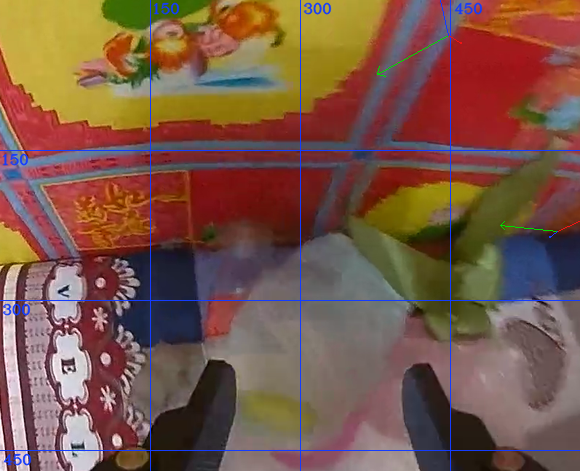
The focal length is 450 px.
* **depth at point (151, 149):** 0.165 meters.
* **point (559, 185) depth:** 0.230 meters.
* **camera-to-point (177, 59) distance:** 0.127 meters.
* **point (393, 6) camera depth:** 0.118 meters.
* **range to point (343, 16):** 0.121 meters.
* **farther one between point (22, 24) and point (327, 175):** Point (327, 175).
